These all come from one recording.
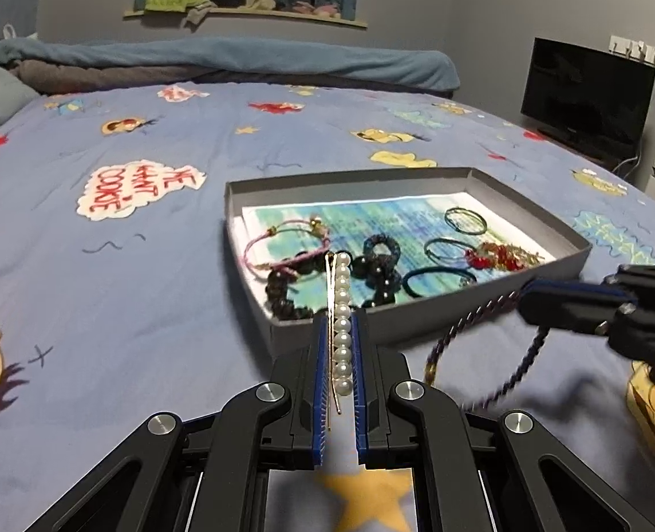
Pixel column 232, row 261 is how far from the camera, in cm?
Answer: about 26.6 centimetres
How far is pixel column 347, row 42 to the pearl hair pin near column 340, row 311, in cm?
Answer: about 247.1 centimetres
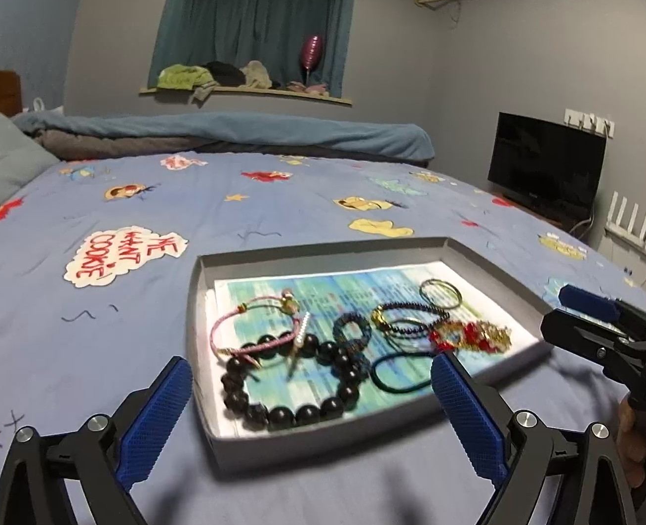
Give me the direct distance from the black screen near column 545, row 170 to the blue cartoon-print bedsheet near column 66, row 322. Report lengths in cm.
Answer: about 177.8 centimetres
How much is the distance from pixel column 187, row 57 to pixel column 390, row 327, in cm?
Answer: about 276.9 centimetres
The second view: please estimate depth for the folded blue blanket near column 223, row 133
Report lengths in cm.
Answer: about 100.1 centimetres
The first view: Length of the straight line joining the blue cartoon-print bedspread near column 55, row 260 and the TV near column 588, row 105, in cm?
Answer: about 180.2 centimetres
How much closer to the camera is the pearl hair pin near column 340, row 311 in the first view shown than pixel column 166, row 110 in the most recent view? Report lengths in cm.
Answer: 165.3 centimetres
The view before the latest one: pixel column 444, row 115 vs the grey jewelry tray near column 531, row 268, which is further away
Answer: pixel column 444, row 115
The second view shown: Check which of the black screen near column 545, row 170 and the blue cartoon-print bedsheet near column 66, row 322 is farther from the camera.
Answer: the black screen
